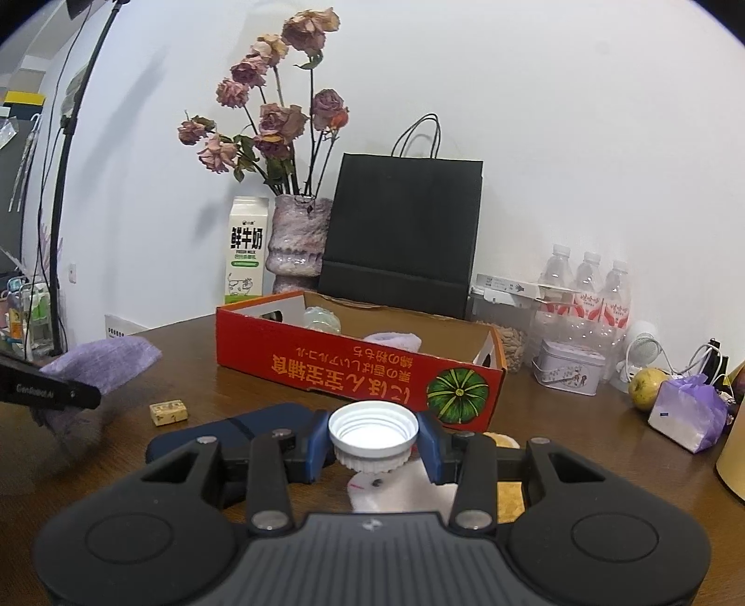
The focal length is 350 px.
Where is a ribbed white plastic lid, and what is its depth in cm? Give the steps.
Position in the image: (373, 434)
Edges: (330, 436), (416, 436)
Apparent span = 416 − 330 = 86 px
Physical span ≈ 3.1 cm
Distance from the camera = focal length × physical span / apparent span = 350 × 3.1 / 86 = 12.6 cm
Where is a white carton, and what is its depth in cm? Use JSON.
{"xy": [247, 226], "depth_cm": 57.5}
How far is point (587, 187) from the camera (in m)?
0.519
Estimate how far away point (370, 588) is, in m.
0.040
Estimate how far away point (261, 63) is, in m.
0.410
